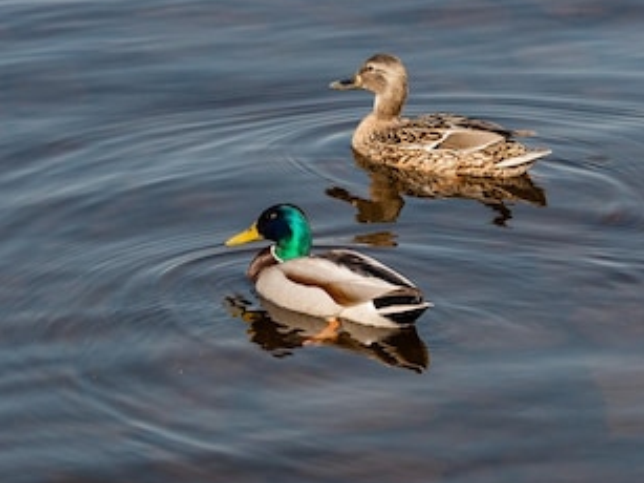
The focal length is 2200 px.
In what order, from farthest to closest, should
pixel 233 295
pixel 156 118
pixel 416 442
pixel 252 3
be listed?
pixel 252 3, pixel 156 118, pixel 233 295, pixel 416 442

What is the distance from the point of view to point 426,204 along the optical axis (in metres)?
15.2

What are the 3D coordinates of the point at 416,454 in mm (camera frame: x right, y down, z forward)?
(472, 1065, 11002)

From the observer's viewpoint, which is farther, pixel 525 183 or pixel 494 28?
pixel 494 28

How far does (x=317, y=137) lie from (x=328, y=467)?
234 inches

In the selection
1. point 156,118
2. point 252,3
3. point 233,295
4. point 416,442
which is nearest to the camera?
point 416,442

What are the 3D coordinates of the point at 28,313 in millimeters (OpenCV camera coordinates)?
(-1699, 419, 12708)

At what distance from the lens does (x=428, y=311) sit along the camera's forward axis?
41.9ft

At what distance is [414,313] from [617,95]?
4609mm

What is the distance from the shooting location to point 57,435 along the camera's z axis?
1121cm

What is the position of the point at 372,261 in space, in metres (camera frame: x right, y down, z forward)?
(0.29, 0.12, 12.77)

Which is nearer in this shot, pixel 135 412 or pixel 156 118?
pixel 135 412

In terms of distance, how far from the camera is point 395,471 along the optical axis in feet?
35.5

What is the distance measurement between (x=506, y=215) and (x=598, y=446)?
12.0 ft

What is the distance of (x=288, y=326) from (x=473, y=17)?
21.3 feet

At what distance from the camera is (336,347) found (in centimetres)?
1266

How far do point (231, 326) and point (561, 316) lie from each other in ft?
6.28

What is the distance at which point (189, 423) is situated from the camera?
37.1 feet

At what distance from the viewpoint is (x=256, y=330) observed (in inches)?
504

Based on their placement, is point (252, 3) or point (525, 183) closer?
point (525, 183)

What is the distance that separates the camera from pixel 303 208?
49.2 ft

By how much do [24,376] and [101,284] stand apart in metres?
1.38

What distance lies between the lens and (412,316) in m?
12.5
